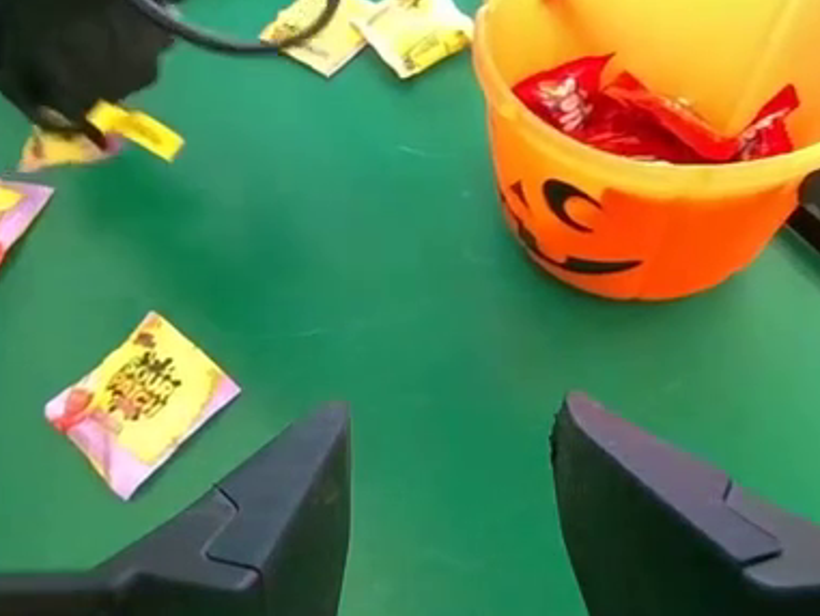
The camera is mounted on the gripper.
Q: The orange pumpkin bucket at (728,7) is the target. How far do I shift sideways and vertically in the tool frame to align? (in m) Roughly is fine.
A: right by 0.16 m, up by 0.07 m
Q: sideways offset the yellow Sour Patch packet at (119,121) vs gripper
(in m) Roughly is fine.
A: left by 0.16 m
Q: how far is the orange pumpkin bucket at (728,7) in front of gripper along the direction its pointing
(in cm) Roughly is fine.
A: 30 cm
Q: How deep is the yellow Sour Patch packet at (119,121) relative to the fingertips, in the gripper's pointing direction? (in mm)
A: 307 mm
